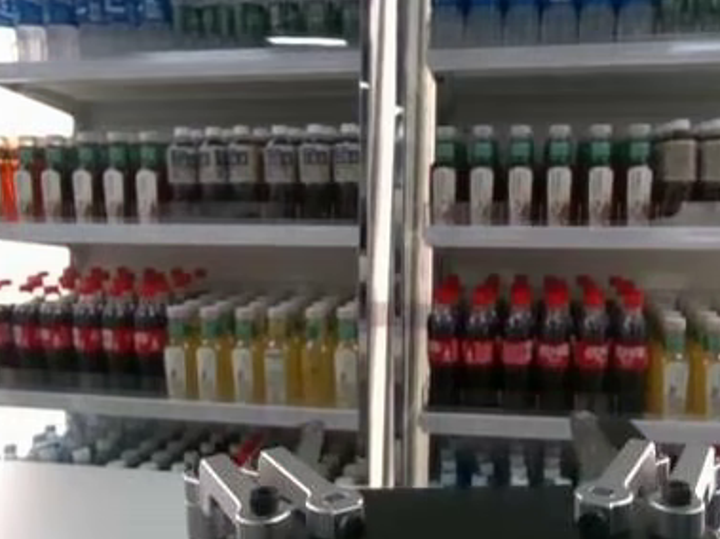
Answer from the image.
### Find the depth of point (x=179, y=118). In metres, please.
approximately 1.68 meters

### Find the depth of point (x=477, y=84). In metres, please.
approximately 1.29 meters

### point (x=202, y=156) vs point (x=204, y=266), which is further away
point (x=204, y=266)

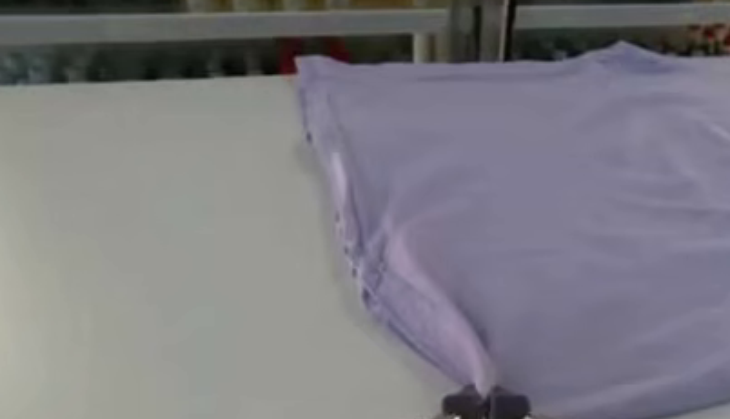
### Find the depth of point (x=35, y=249). In metres, please.
approximately 0.33 meters

### Find the depth of point (x=59, y=396). In metres, please.
approximately 0.24 meters

### point (x=51, y=405) vs point (x=462, y=37), which is further away
point (x=462, y=37)

